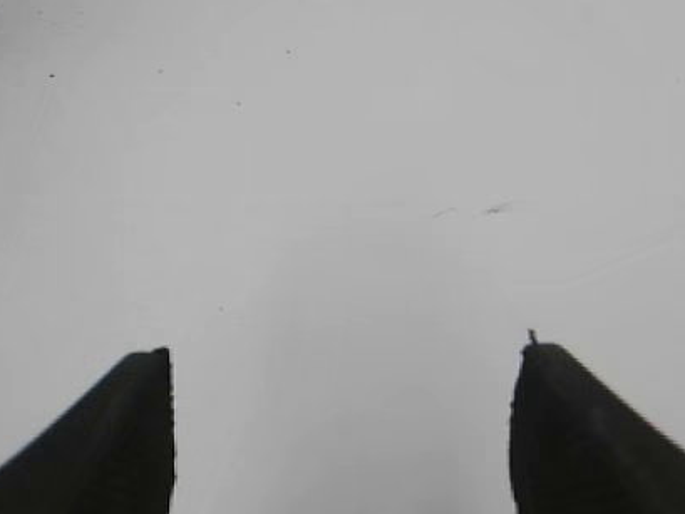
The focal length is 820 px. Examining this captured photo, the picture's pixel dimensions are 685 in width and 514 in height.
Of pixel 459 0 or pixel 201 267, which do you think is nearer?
pixel 201 267

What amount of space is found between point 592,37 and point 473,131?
99 mm

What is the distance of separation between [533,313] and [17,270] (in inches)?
9.06

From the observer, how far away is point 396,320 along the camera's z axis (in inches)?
14.30

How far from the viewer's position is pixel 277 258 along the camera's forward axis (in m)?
0.376

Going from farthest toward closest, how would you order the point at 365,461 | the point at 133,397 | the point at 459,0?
the point at 459,0
the point at 365,461
the point at 133,397

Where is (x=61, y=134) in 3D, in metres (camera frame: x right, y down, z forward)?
(-0.137, -0.060, 0.405)

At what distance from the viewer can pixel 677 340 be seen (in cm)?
36.5

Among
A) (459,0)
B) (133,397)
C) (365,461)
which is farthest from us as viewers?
(459,0)

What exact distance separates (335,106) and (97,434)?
345 mm

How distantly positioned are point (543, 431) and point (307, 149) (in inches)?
12.39

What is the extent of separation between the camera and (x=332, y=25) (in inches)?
17.72

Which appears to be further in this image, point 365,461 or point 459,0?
point 459,0

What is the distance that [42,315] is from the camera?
1.171 ft

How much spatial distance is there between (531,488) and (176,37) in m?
0.377

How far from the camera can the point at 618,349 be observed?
0.362 metres

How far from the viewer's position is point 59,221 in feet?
1.248

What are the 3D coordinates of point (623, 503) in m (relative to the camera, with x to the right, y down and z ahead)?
(0.028, 0.024, 0.081)

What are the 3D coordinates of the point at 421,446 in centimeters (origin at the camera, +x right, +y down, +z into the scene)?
(3.2, 7.7, 33.6)

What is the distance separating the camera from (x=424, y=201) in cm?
39.6

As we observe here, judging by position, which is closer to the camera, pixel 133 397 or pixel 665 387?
pixel 133 397

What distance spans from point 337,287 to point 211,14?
18.0 centimetres

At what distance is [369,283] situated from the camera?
37.2 cm
